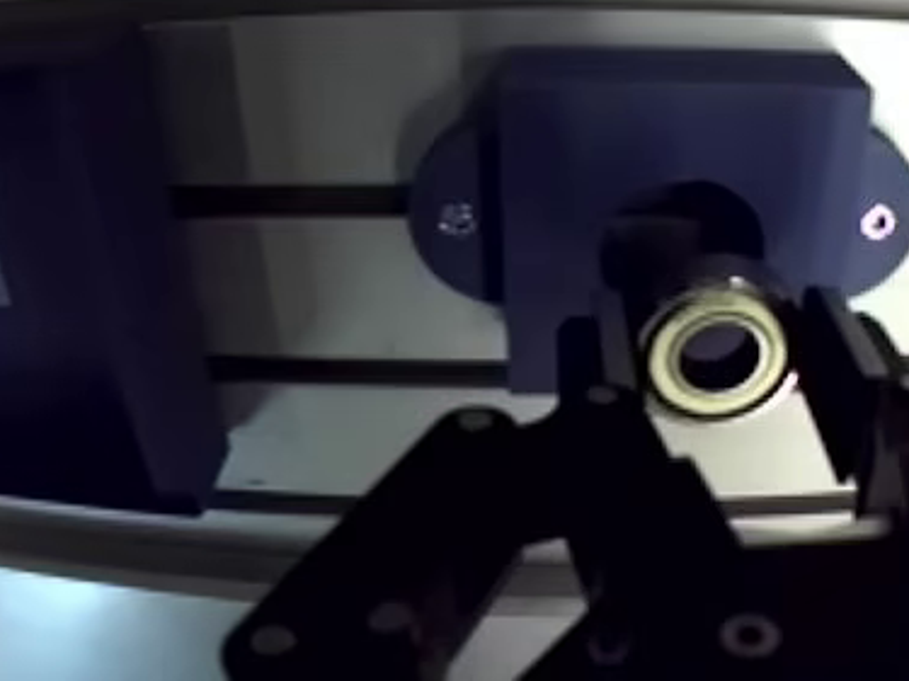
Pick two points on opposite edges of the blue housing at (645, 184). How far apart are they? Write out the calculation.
Actual size ≈ 10.4 cm
Opposite edges: (419, 256), (868, 114)
Apparent size = √((868 - 419)² + (256 - 114)²) = 471 px
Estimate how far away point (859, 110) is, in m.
0.182
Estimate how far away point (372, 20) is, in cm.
19.7
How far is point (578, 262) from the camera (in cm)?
19.7
